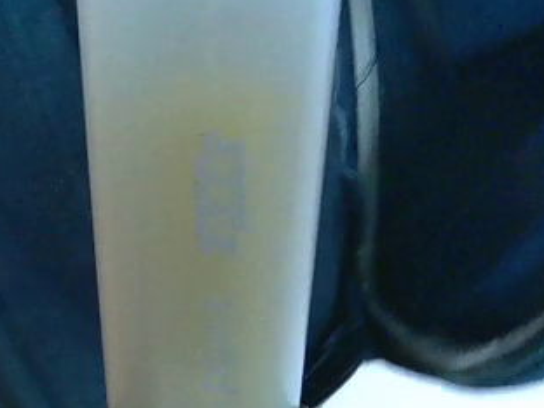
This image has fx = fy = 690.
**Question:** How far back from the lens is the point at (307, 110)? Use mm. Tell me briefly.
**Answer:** Along the camera's viewing axis, the point at (307, 110) is 70 mm out.

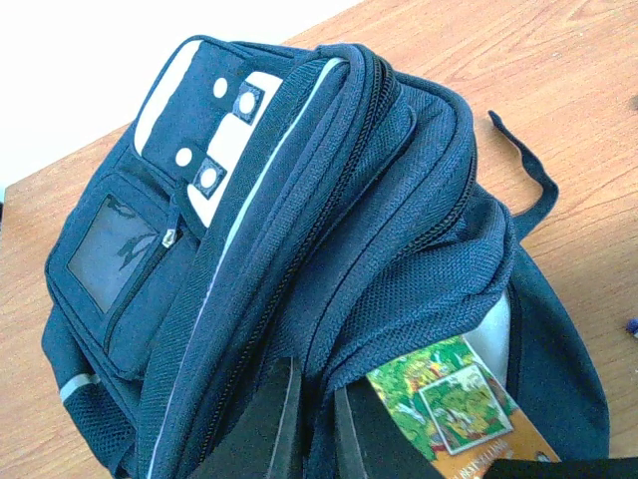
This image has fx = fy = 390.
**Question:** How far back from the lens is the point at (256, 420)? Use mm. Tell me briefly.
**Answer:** Along the camera's viewing axis, the point at (256, 420) is 64 mm out.

